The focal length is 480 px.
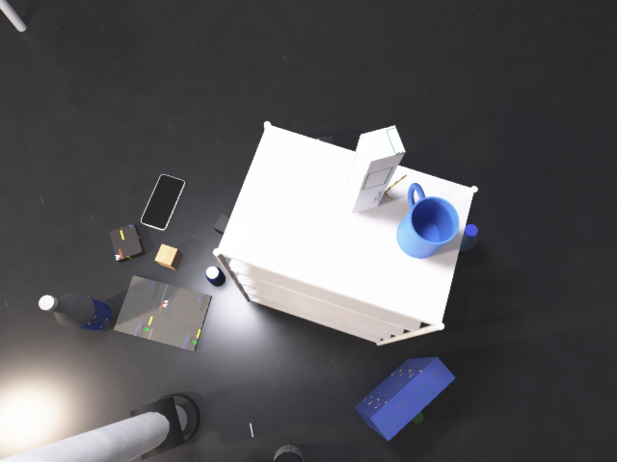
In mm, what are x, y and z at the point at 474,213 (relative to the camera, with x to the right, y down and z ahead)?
(478, -51, 1378)

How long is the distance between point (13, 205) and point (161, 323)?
21.70 inches

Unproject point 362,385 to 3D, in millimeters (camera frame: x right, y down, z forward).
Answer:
(138, 400, 1238)

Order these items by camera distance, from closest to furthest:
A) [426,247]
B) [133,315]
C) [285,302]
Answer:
[426,247]
[285,302]
[133,315]

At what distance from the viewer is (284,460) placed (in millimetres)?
1083

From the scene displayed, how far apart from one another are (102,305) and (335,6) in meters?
1.155

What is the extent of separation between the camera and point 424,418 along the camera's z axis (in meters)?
1.221

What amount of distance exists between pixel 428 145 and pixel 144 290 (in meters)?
0.909

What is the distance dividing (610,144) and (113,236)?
1.477 metres

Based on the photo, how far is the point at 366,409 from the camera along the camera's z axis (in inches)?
42.21

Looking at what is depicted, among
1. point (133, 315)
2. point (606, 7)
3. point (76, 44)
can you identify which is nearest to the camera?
point (133, 315)

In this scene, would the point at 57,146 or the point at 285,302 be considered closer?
the point at 285,302

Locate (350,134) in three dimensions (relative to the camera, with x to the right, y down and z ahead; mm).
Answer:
(125, -290, 1435)

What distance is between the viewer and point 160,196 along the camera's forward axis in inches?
53.28

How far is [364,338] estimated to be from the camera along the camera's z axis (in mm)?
1254

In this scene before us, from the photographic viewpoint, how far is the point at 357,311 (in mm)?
870

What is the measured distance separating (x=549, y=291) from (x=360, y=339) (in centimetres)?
54.5

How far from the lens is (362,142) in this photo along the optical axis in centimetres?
59.4

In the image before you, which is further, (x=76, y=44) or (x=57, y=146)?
(x=76, y=44)

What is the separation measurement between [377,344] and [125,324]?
0.657 m

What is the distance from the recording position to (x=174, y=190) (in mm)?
1360

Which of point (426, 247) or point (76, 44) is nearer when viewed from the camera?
point (426, 247)

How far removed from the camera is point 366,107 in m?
1.461
